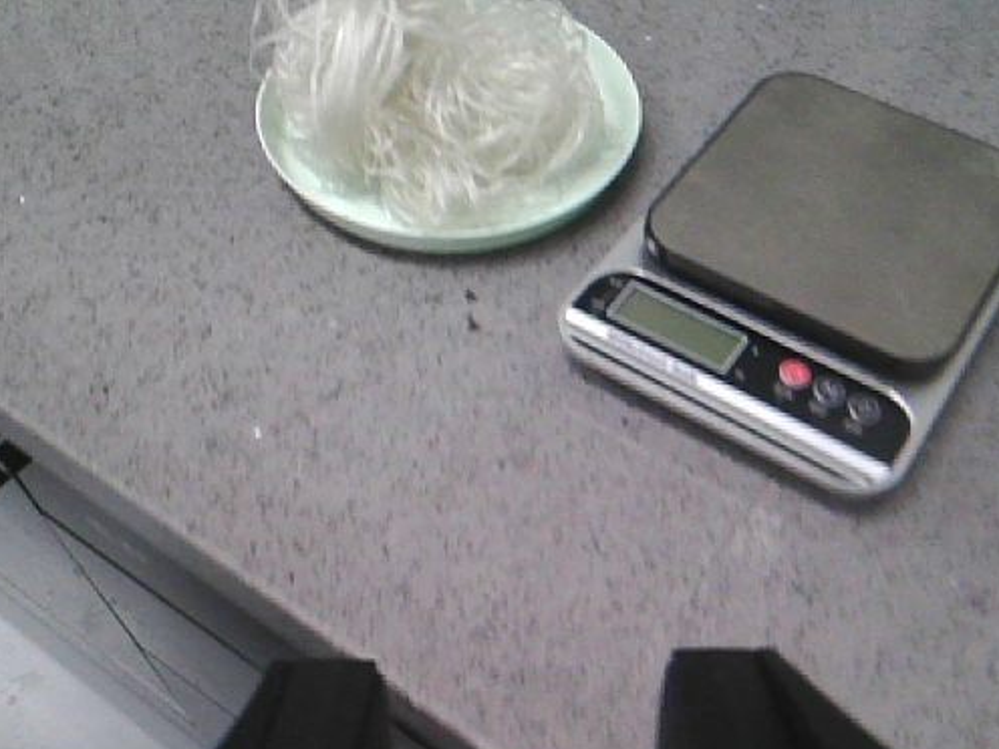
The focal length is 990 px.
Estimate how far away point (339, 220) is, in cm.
44.5
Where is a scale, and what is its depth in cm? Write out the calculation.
Pixel: (800, 298)
Edges: (667, 189), (971, 351)
Apparent size = √((971 - 667)² + (351 - 189)²) = 344 px
Actual size ≈ 13.9 cm
Depth = focal length · actual size / apparent size = 990 · 13.9 / 344 = 40.0 cm
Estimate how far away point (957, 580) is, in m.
0.37
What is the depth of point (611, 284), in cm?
41.4
